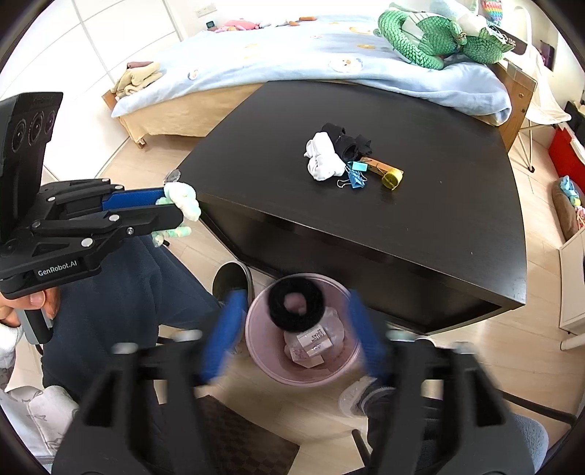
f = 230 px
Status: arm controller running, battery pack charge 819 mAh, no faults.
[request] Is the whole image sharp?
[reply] No, the gripper parts at the bottom look blurred while the table is fairly clear.
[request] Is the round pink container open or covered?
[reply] It is open at the top, with a clear item inside.
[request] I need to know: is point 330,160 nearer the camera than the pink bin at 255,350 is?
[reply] Yes.
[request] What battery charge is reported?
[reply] 819 mAh
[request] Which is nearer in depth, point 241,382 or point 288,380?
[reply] Point 288,380.
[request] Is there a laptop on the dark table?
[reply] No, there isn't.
